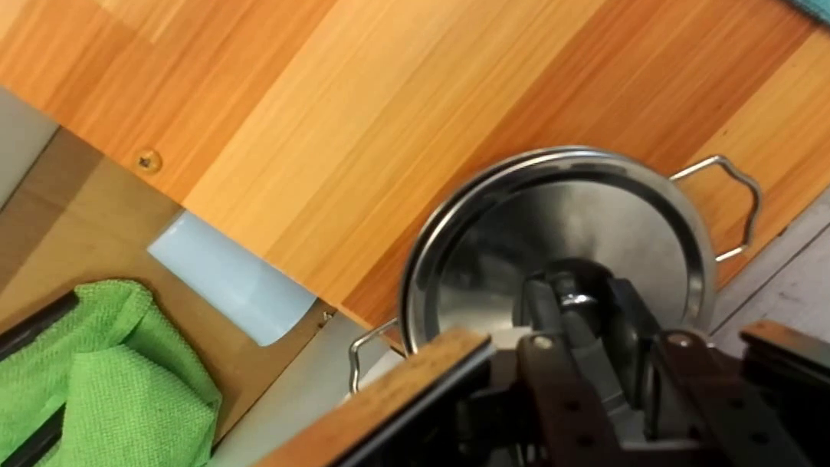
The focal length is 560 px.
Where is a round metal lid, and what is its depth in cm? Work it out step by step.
Location: (570, 202)
Endpoints: (411, 252), (705, 231)
Size in the image = sqrt((705 - 411)**2 + (252 - 231)**2) = 295 px
True size ~ 9.6 cm
Distance = focal length * true size / size in the image = 560 * 9.6 / 295 = 18.2 cm
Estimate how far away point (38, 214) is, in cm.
24.5
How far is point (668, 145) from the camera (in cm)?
19.2
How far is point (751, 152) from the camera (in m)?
0.196
